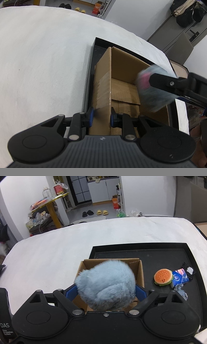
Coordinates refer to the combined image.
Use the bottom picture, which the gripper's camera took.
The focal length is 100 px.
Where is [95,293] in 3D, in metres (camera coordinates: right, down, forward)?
(-0.011, 0.035, 0.099)

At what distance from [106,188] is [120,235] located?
2283mm

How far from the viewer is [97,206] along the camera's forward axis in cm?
219.4

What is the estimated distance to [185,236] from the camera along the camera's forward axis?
378 mm

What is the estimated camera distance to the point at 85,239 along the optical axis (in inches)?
19.48

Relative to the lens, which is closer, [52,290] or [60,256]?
[52,290]

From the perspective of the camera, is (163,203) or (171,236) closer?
(171,236)

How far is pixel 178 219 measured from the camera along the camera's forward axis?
19.42 inches

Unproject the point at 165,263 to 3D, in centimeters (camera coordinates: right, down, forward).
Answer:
(21.2, 0.7, 30.1)

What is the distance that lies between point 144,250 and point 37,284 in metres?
0.48

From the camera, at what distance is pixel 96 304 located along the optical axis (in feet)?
0.32

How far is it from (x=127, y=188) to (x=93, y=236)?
1137 mm

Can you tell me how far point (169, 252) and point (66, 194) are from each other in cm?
102.9

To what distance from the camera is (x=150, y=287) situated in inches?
10.29

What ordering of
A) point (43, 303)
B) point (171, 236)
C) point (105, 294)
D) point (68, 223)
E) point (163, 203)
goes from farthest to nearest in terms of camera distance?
point (68, 223) → point (163, 203) → point (171, 236) → point (105, 294) → point (43, 303)

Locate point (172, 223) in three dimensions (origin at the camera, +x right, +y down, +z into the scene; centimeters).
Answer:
(41.4, -23.3, 46.5)

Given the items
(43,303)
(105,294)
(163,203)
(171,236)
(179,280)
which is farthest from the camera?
(163,203)

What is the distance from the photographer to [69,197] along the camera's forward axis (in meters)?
2.44

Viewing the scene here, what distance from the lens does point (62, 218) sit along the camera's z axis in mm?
1509

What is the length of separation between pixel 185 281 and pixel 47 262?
59.0 cm

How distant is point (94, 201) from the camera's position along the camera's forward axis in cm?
226.3

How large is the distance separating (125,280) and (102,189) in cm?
265.4

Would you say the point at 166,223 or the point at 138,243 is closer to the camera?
the point at 138,243
